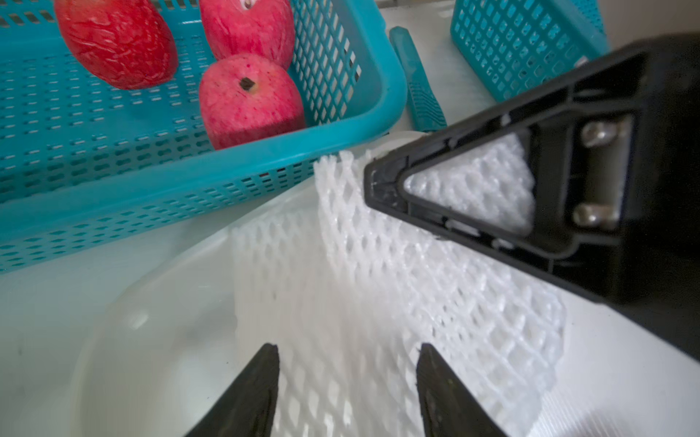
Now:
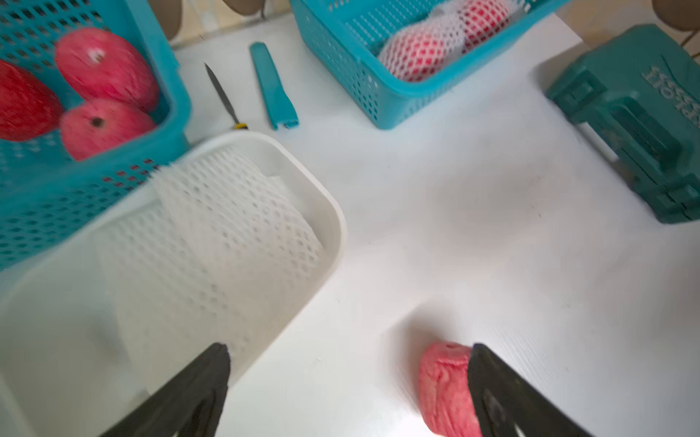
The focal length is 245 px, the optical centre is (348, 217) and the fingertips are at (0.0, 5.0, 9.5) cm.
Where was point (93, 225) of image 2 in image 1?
[235, 225]
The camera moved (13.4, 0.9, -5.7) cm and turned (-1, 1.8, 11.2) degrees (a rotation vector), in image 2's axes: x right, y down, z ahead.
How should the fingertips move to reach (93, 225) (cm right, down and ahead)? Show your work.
In image 1: (235, 225)
Lens distortion: small
Without the rotation = (235, 225) rotated by (1, -1.8, -11.2) degrees = (229, 244)
Disparity in x = 229 - 93 = 136 px
Pixels from centre = 229 - 348 = -119 px
Depth = (focal length * move right - pixels from centre * move ahead) / disparity = (245 * 13.4 - (-119) * (-5.7)) / 136 = (3283 - 678.3) / 136 = 2604.7 / 136 = 19.2 cm
Right of the camera = (x - centre x) * depth / focal length = (93 - 348) * 19.2 / 245 = -20.0 cm
Down from the camera = (y - centre y) * depth / focal length = (225 - 217) * 19.2 / 245 = 0.6 cm
Offset = (right, down, depth) - fingertips = (-20.0, 0.6, 19.2) - (0.0, 5.0, 9.5) = (-20.0, -4.4, 9.7) cm
Would closing now pinch that exact spot? no
